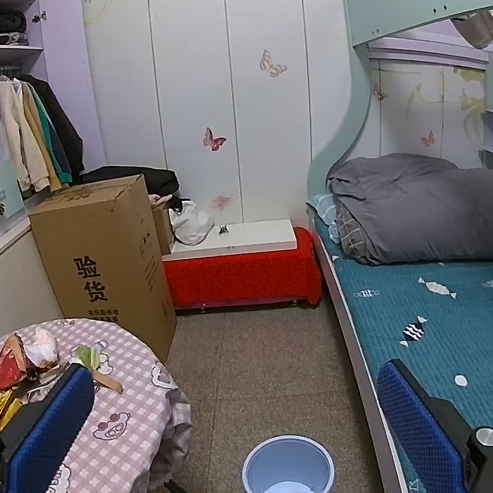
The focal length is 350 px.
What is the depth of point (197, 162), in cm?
189.1
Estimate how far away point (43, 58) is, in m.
1.49
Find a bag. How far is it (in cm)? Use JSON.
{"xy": [191, 226], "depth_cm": 181.1}
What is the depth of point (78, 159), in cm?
164.7
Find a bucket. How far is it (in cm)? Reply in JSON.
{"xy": [289, 473], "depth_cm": 97.9}
